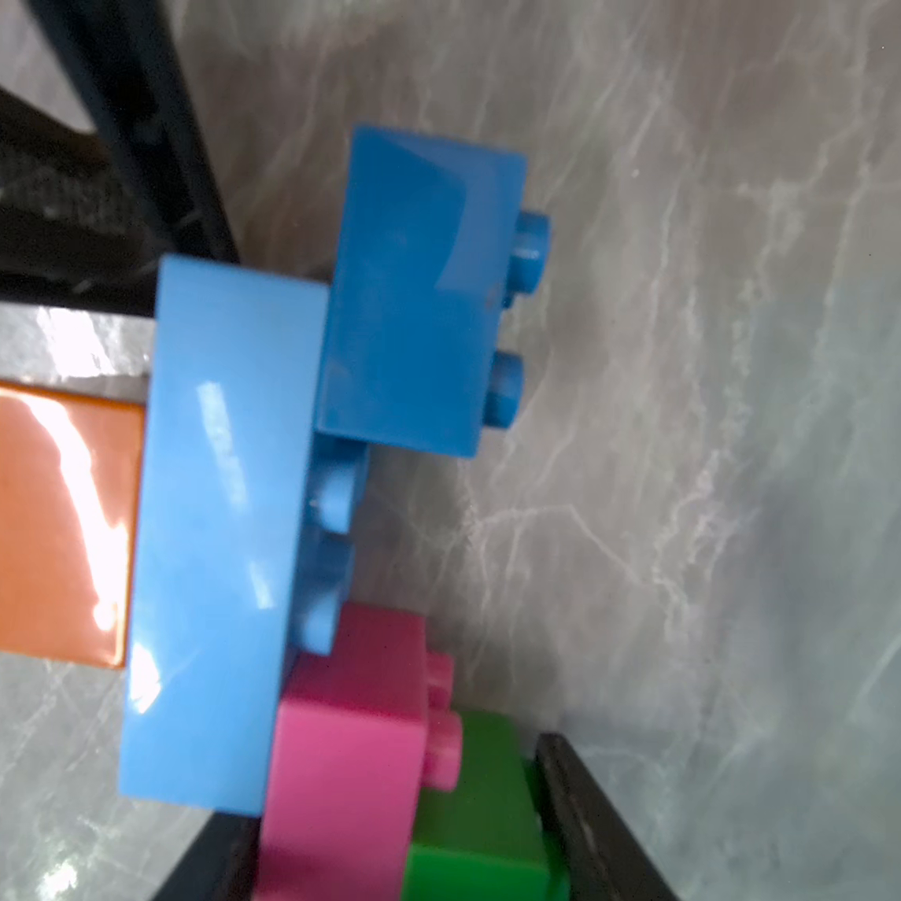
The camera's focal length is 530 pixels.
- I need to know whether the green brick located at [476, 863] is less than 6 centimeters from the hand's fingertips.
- yes
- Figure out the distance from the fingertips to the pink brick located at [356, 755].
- about 3.2 centimeters
